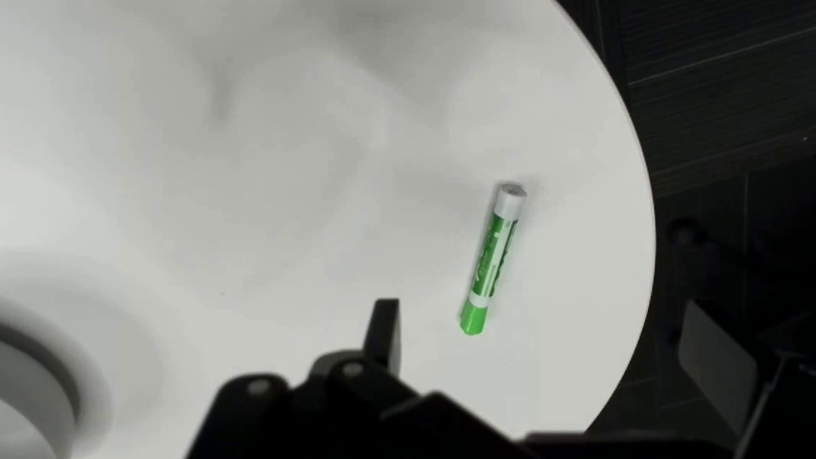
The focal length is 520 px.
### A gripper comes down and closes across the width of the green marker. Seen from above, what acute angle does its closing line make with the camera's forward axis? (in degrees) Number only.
77

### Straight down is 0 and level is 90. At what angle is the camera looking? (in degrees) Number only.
27

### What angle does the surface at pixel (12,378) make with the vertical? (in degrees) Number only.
6

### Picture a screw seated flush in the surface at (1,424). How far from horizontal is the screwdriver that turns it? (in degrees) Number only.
80

